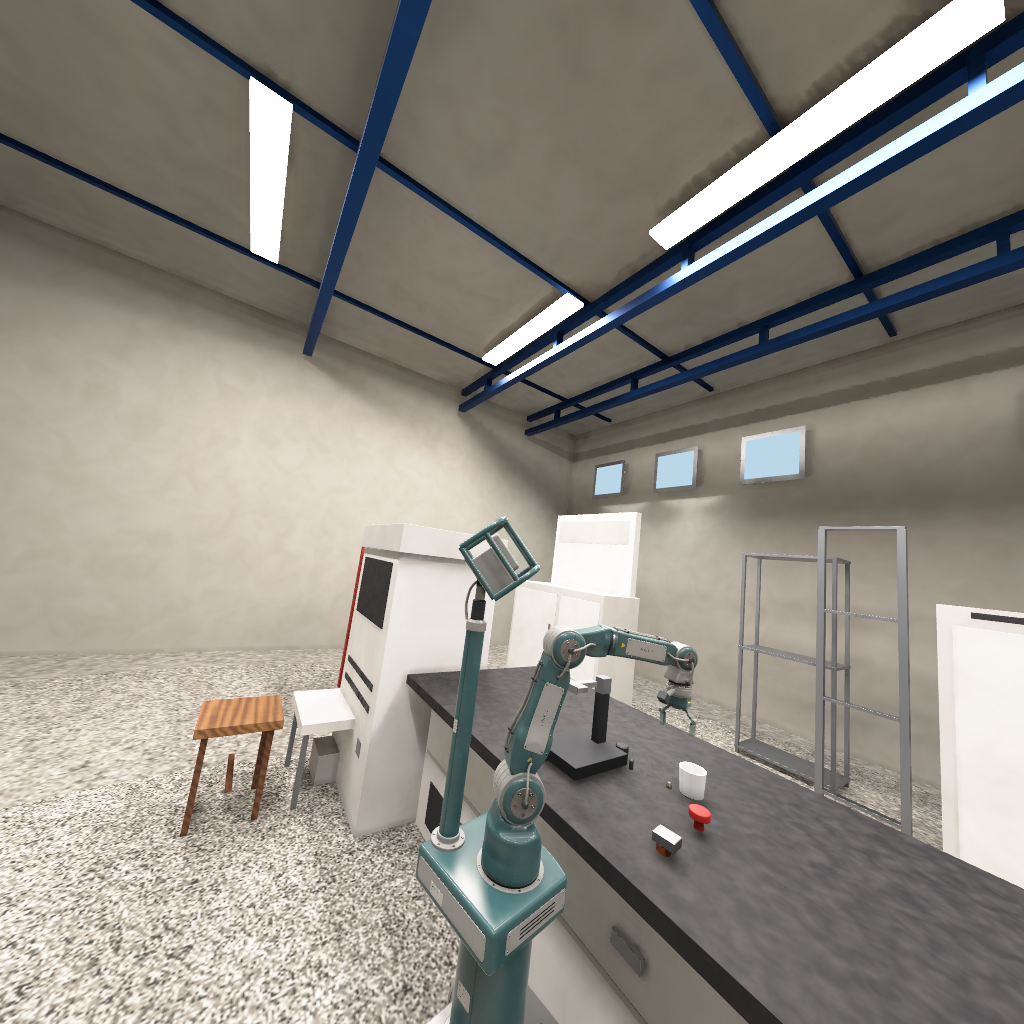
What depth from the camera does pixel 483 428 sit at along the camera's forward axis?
7173mm

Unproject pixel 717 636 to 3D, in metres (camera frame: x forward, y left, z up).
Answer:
(5.286, -2.892, -1.752)

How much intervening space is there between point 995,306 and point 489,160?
196.28 inches

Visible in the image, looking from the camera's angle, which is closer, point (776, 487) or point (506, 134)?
point (506, 134)

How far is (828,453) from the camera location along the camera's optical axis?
4613 millimetres

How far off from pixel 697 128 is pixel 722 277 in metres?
1.47

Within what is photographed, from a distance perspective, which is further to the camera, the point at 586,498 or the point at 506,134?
the point at 586,498

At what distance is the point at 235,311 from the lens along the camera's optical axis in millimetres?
5043

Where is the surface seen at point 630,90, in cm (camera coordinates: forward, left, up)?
(237.7, -75.0, 266.7)

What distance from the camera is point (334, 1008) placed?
1280 millimetres

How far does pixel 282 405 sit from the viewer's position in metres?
5.31

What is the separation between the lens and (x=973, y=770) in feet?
7.60

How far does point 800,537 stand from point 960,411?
6.077 ft

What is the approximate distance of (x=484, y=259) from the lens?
151.95 inches

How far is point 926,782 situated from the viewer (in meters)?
3.54

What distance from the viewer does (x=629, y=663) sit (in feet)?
13.60

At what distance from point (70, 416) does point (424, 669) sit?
5.14m

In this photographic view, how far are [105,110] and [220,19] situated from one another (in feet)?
4.85

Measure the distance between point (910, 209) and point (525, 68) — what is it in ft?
9.98

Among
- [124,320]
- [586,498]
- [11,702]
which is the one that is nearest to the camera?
[11,702]

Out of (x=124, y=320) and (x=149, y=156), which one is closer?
(x=149, y=156)

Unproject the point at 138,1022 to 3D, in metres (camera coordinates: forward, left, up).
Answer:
(1.183, 1.176, -1.607)

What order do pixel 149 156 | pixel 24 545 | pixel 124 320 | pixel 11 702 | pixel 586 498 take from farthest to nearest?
pixel 586 498, pixel 124 320, pixel 24 545, pixel 149 156, pixel 11 702
